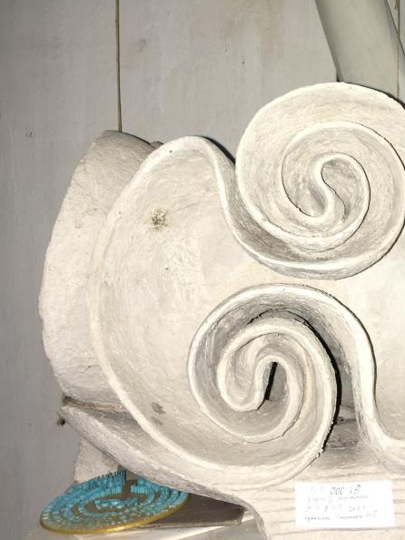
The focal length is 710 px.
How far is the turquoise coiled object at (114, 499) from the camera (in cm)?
63.5
